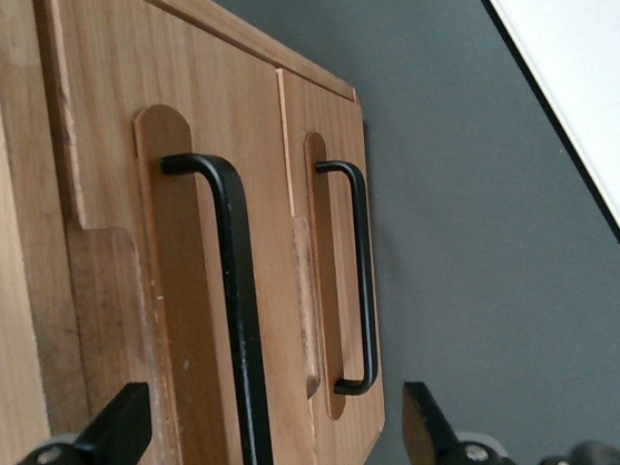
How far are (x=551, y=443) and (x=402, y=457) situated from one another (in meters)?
0.144

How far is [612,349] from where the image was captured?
0.352 m

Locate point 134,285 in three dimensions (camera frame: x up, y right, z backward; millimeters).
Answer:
(-21, -68, -163)

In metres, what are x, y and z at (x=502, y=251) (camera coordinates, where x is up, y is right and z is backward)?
(-0.017, 0.169, -0.380)

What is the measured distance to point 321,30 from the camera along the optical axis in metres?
0.427

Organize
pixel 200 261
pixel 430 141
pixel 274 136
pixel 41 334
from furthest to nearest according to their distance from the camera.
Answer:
pixel 430 141 > pixel 274 136 > pixel 200 261 > pixel 41 334

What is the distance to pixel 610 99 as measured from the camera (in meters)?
0.332

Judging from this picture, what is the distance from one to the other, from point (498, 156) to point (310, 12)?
23.0 cm

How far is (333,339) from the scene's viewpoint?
31.9cm

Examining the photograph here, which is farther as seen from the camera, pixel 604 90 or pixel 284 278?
pixel 604 90

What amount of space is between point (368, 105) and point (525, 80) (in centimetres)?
13.5

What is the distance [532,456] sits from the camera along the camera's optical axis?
388mm

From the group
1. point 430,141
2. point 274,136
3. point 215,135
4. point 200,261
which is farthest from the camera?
point 430,141

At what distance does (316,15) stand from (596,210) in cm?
30.9

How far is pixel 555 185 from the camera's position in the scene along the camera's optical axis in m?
0.356

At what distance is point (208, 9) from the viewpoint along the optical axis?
214 mm

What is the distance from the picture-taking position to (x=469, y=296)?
397mm

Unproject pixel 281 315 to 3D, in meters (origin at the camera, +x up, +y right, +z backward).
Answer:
(-0.050, -0.018, -0.259)

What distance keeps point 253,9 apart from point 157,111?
342 mm

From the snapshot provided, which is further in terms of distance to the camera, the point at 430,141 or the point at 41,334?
the point at 430,141

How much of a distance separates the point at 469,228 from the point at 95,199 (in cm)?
32.6

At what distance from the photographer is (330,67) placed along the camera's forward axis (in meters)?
0.428

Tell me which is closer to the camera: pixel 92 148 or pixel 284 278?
pixel 92 148
